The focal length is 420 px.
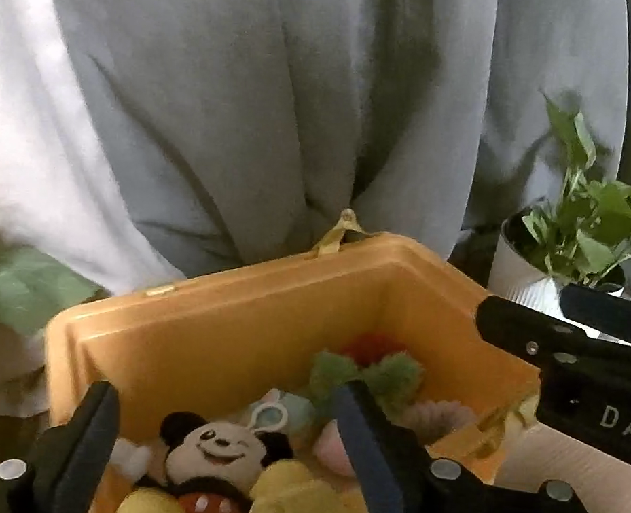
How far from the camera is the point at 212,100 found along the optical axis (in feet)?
0.822

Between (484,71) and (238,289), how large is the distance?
0.836ft

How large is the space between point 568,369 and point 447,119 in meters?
0.238

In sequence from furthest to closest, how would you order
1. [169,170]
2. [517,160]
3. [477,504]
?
[517,160] > [169,170] > [477,504]

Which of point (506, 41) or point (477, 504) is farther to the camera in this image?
point (506, 41)

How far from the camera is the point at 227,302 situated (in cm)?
27.8

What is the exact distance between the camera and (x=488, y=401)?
27.7 cm

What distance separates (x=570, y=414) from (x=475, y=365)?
195 millimetres

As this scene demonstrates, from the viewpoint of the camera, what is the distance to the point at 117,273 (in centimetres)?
29.3

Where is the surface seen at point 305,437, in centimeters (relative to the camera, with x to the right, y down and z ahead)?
(-0.4, 13.4, 29.1)

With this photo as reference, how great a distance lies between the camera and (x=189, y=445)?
0.209 meters

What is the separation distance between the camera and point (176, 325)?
262mm

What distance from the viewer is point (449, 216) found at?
374mm

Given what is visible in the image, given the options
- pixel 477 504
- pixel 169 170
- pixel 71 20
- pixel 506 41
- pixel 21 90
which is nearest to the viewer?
pixel 477 504

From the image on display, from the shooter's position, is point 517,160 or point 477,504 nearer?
point 477,504

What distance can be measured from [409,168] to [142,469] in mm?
283

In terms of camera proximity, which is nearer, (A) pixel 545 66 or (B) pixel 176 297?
(B) pixel 176 297

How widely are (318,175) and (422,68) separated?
0.399 ft

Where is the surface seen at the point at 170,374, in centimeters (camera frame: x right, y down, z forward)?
(-10.1, 8.4, 27.5)

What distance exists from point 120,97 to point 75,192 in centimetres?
8.4

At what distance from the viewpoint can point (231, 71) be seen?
238mm

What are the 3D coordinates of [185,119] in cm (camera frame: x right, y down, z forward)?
(-8.4, -9.4, 26.1)

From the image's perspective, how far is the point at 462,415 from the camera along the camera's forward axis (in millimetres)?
285
